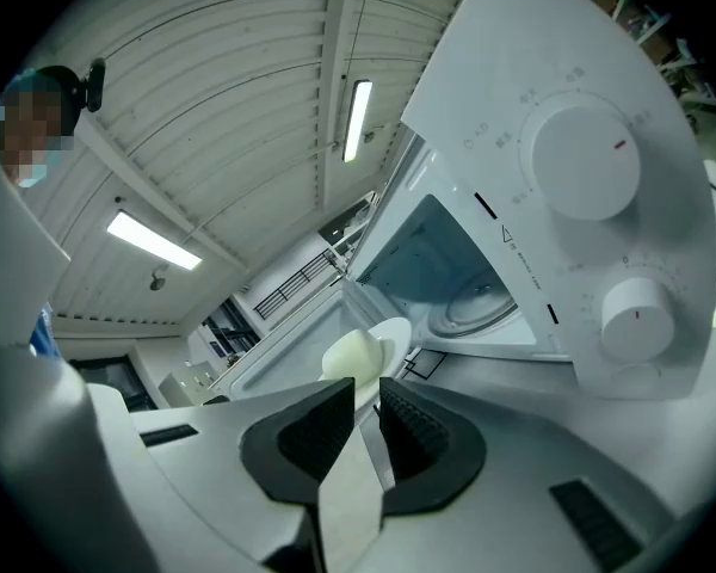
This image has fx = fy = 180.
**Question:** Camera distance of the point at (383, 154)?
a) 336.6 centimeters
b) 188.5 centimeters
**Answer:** a)

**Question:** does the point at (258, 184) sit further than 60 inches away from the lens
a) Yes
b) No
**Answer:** a)

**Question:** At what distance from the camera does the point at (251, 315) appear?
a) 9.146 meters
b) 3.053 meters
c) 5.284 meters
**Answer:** c)

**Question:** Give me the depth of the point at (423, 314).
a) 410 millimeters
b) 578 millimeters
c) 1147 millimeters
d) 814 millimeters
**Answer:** a)

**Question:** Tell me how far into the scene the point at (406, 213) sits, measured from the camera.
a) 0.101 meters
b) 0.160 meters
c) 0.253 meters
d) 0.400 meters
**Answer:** b)

